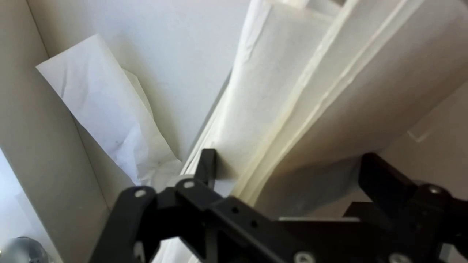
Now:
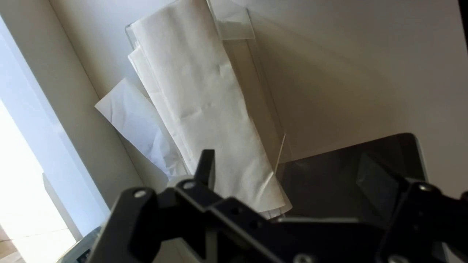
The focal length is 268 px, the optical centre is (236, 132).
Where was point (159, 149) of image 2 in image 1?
[133, 153]
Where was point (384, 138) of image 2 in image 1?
hidden
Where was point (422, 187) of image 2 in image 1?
on the gripper
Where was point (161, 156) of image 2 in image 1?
[133, 162]
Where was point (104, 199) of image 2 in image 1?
[34, 210]
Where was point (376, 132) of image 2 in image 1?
hidden
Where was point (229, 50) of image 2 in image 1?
hidden
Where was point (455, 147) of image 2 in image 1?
out of view
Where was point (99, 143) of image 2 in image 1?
[37, 122]
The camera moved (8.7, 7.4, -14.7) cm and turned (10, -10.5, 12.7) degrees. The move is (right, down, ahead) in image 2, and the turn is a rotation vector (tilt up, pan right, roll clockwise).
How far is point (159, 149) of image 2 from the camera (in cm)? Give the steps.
Match in image 1: (133, 153)
Lens distortion: small
With the camera's turn undone = (133, 153) rotated by (-10, 10.5, -12.7) degrees = (195, 215)
Shift in y = 215 - 149 = 66 px
Pixels from centre = 215 - 132 = 83 px
Depth = (focal length · move down - pixels from centre · move ahead) / shift = (268 · 7.4 - 83 · (-14.7)) / 66 = (1983.2 - (-1220.1)) / 66 = 3203.3 / 66 = 48.5 cm
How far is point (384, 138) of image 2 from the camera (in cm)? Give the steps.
Match in image 1: hidden, so can't triangulate
Estimated depth ≈ 42.1 cm
